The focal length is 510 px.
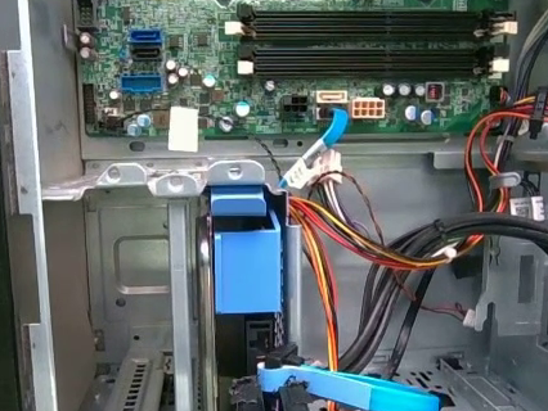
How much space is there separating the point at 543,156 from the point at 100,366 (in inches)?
10.87

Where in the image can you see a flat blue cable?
(351, 389)

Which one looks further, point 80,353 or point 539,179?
point 539,179

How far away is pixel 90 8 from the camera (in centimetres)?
27.0

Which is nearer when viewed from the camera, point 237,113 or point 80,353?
point 80,353

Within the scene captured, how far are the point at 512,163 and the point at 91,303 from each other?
0.26m

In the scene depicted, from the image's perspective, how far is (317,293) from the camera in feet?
1.05

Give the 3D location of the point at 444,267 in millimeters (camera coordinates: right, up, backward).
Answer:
(109, -40, -335)

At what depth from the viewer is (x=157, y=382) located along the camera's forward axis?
0.887ft

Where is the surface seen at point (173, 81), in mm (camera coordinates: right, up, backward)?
(-56, 68, -279)

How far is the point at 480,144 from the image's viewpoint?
0.30 meters

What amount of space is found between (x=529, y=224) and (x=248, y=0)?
0.19 metres

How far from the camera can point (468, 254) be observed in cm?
33.1

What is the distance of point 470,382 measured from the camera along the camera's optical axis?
31.1 centimetres

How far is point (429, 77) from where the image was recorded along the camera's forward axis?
0.986 ft

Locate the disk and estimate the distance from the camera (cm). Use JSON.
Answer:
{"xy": [247, 270], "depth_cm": 15.9}

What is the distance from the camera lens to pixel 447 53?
0.30 metres

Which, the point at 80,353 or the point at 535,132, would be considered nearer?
the point at 80,353

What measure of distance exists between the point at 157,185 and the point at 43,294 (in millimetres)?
46
